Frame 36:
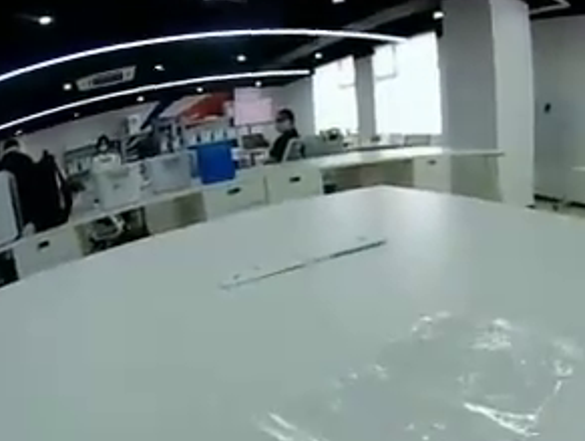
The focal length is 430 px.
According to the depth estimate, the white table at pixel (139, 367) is 42cm from the camera.
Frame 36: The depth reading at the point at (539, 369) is 30cm.
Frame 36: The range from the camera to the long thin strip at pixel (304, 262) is 68cm.
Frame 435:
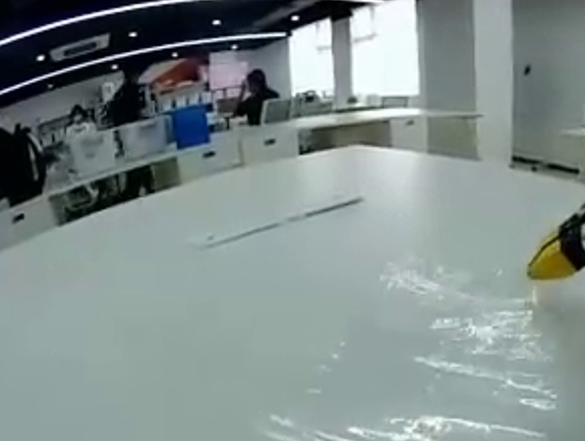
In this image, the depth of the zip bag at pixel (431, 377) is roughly 27cm.
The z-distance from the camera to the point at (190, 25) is 700cm.
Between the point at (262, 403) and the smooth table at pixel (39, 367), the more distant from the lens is the smooth table at pixel (39, 367).
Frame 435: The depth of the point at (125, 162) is 269cm.
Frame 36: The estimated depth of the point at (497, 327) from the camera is 38cm.
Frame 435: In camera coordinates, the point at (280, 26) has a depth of 745cm.
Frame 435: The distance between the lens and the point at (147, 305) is 47cm.
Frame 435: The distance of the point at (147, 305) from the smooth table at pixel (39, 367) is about 15cm.
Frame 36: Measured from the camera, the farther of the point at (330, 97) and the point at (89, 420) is the point at (330, 97).
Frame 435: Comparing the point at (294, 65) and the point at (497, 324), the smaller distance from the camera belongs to the point at (497, 324).
